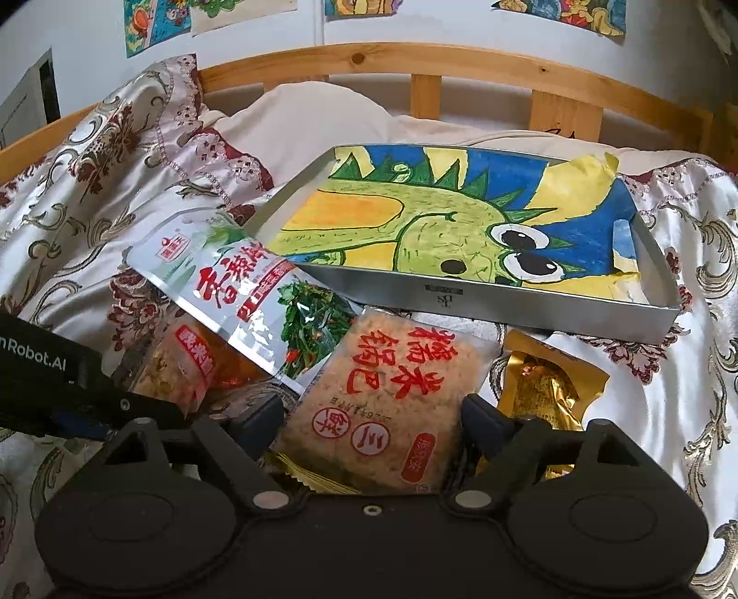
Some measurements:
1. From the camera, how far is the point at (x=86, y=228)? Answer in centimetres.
31.2 centimetres.
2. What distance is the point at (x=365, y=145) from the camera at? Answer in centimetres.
40.9 centimetres.
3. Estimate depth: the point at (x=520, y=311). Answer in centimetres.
20.6 centimetres.
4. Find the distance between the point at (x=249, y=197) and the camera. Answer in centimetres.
39.9 centimetres.
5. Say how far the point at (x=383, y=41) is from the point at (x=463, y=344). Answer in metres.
0.569 metres.
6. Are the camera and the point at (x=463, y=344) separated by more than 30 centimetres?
No.
